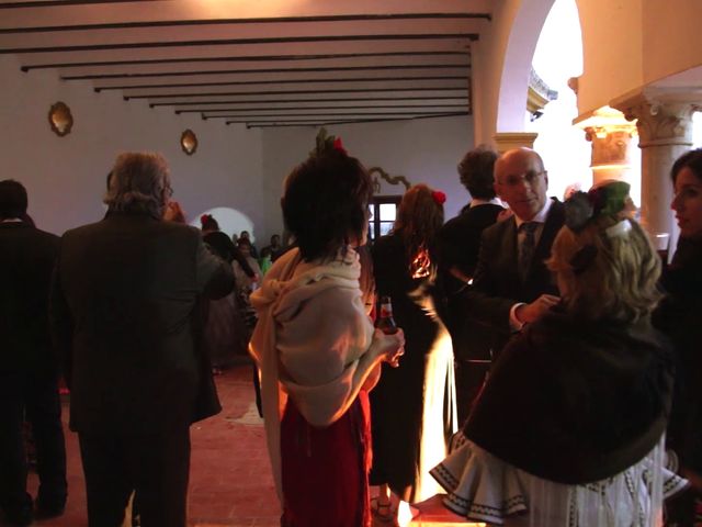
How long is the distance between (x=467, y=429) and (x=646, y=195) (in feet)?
6.74

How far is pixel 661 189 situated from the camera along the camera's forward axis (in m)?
3.04

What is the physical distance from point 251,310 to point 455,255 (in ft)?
3.24

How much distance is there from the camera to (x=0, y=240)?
2.87 m

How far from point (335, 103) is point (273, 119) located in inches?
86.7

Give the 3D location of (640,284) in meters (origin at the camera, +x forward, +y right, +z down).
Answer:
(1.36, 0.59, 0.04)

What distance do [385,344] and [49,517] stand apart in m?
2.21

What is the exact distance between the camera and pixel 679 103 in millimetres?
2865

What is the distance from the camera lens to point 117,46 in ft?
22.5

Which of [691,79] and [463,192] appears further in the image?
[463,192]

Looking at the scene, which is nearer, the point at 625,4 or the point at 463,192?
the point at 625,4

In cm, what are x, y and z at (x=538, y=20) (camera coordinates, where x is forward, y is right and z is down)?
(498, 139, -181)

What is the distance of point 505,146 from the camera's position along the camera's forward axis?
581 cm

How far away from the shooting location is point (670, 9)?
2.50 metres

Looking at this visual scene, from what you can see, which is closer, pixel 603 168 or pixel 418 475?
pixel 418 475

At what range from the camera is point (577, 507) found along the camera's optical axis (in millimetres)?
1427

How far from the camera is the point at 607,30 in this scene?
3.21m

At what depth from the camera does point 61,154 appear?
842cm

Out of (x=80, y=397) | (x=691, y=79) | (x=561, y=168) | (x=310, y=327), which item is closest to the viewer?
(x=310, y=327)

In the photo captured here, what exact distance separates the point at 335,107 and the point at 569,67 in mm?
5227

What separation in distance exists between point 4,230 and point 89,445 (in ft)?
3.92

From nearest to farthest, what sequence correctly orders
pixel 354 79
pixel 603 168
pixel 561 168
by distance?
pixel 603 168, pixel 354 79, pixel 561 168

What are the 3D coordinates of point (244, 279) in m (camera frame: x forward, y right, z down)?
(6.52, -1.04, 0.15)
